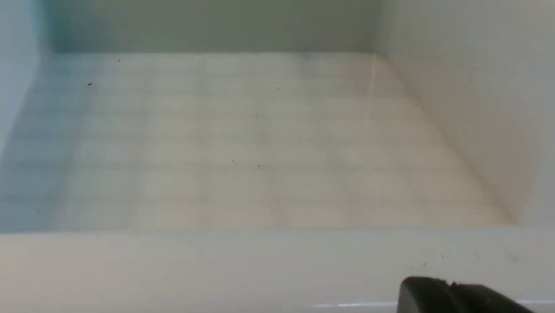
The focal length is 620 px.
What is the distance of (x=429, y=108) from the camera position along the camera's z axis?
18.79 inches

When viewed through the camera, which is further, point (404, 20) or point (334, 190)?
point (404, 20)

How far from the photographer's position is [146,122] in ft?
1.434

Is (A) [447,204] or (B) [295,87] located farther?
(B) [295,87]

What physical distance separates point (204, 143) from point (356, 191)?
10.8 centimetres

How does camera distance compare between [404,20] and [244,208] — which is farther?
[404,20]

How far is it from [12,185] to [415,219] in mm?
240

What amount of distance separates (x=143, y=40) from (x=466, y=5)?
0.869 ft

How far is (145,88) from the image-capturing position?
482mm

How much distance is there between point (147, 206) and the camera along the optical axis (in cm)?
35.8

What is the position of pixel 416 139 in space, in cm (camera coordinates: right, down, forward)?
(9.7, -1.2, 44.8)

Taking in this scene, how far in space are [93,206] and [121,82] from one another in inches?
6.41

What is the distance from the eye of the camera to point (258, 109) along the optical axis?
0.467 m

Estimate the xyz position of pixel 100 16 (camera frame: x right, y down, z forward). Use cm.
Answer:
(-15.1, -11.9, 52.0)

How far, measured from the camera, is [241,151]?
417 millimetres

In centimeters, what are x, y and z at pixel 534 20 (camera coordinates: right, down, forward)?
(13.8, -7.3, 35.4)

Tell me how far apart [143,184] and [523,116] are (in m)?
0.222

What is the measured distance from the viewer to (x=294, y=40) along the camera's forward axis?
557 millimetres

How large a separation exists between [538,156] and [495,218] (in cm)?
4.8

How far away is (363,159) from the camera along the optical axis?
1.384ft

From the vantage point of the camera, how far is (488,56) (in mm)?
399
